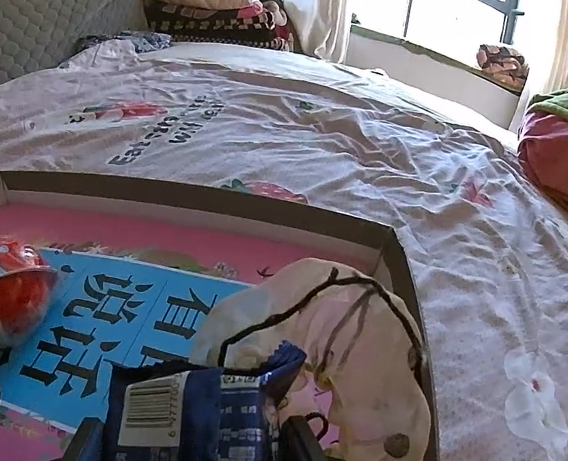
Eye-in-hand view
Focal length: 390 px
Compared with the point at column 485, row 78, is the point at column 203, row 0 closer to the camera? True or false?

true

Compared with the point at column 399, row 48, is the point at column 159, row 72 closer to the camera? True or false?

true

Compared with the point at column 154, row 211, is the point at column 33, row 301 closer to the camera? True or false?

true

